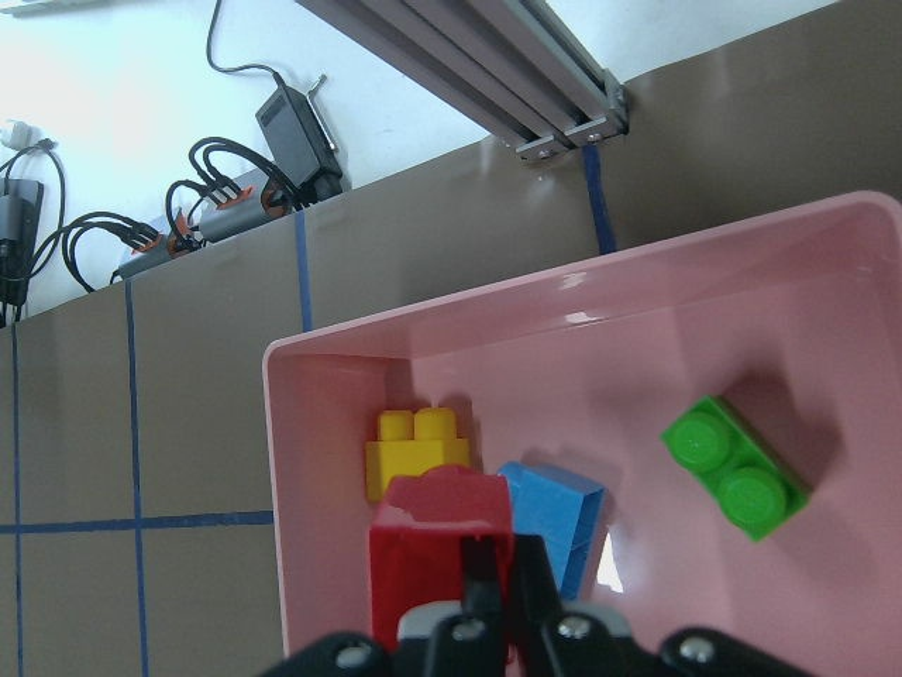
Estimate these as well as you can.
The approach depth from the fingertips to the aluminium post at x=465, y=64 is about 15 centimetres.
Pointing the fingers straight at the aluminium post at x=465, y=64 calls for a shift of 1 centimetre to the left and 17 centimetres up.
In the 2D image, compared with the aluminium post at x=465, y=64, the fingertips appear lower.
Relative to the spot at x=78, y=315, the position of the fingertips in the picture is lower.
